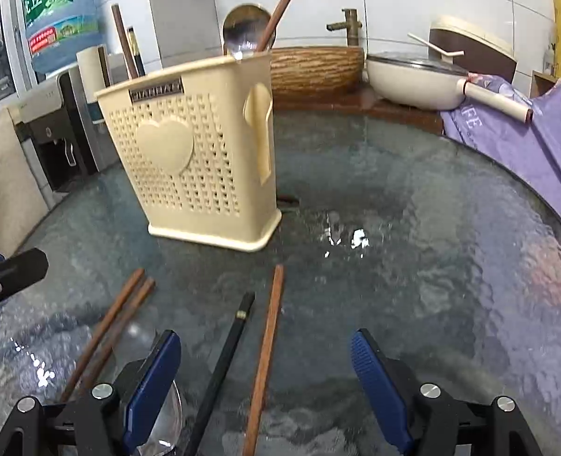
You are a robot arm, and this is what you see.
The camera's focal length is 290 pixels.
Can you tell me whether the cream utensil holder at pixel 200,151 or the black chopstick at pixel 205,407 is closer to the camera? Use a full sentence.
Answer: Comparing the cream utensil holder at pixel 200,151 and the black chopstick at pixel 205,407, the smaller distance from the camera belongs to the black chopstick.
quick check: the white pan at pixel 419,81 or the brown chopstick at pixel 263,376 closer to cam? Use a full sentence.
Answer: For the white pan at pixel 419,81 versus the brown chopstick at pixel 263,376, closer to the camera is the brown chopstick.
What depth would a depth sensor at the camera report for the spot at 328,257? (Unit: m) Roughly is fine. Use a full sentence.
Answer: In camera coordinates, the spot at 328,257 has a depth of 0.24m.
Of the two, the spot at 263,182 and the metal spoon at pixel 160,437, which one is farther back? Use a full sentence.
Answer: Of the two, the spot at 263,182 and the metal spoon at pixel 160,437, the farther is the spot at 263,182.
Calculate the distance from the white pan at pixel 419,81 to the metal spoon at pixel 160,437. (Unit: m) Roughly is fine. Use a full sentence.
Answer: In the real scene, the white pan at pixel 419,81 and the metal spoon at pixel 160,437 are separated by 0.74m, point to point.
what is distance of the spot at 264,206 to the camera
(Unit: m) Roughly is fine. Use a full sentence.
Answer: The distance from the camera to the spot at 264,206 is 0.24m.
What's the range from the camera to the spot at 307,114? (Unit: m) Roughly is fine. Use a full sentence.
Answer: The range from the camera to the spot at 307,114 is 0.60m.
